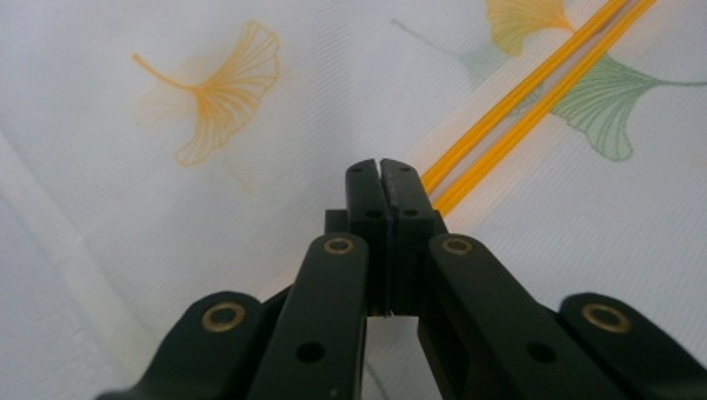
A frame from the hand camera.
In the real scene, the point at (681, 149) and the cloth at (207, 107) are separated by 160 mm, point to point.
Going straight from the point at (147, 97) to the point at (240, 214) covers 57 mm.
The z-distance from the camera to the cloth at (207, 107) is 129 mm.
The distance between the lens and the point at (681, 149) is 116 mm.
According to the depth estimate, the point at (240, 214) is 121 mm from the camera.
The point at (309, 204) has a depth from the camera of 122 mm.
